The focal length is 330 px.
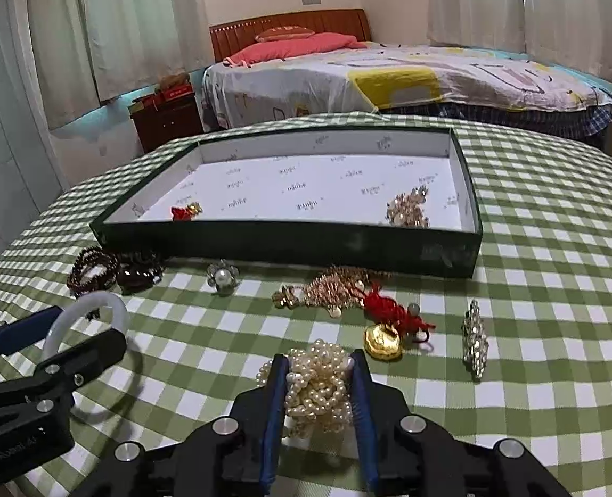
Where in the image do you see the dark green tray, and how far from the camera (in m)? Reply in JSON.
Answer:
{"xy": [285, 241], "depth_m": 0.207}

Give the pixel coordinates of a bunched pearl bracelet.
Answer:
(319, 387)

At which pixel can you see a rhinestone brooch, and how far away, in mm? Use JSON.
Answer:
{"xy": [475, 339], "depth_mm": 140}

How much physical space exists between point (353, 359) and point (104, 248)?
0.911ft

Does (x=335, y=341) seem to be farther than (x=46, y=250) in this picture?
No

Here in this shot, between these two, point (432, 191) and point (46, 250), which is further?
point (46, 250)

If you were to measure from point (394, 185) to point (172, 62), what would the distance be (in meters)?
2.404

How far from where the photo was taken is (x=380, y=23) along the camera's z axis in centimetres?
226.9

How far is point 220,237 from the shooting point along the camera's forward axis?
22.2 centimetres

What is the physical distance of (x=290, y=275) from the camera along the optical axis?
0.691 ft

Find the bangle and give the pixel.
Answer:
(106, 305)

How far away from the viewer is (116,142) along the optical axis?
2.141 meters

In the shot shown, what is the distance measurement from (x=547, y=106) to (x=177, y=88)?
2098 millimetres

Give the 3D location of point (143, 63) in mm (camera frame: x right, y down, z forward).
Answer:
(-1175, -1381, 1880)

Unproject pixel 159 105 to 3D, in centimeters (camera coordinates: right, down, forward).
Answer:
(-96.8, -97.1, 186.7)

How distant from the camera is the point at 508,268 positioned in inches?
7.23

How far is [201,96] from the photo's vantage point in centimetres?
223.1

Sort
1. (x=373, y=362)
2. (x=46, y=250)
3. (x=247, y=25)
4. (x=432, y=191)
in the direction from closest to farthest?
(x=373, y=362)
(x=432, y=191)
(x=46, y=250)
(x=247, y=25)

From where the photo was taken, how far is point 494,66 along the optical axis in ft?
2.883

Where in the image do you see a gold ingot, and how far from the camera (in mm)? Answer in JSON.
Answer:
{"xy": [383, 342], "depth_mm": 151}

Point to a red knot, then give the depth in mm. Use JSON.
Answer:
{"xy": [388, 311], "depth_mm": 162}

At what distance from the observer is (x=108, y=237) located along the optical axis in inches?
10.40

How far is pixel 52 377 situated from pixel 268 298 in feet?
0.434
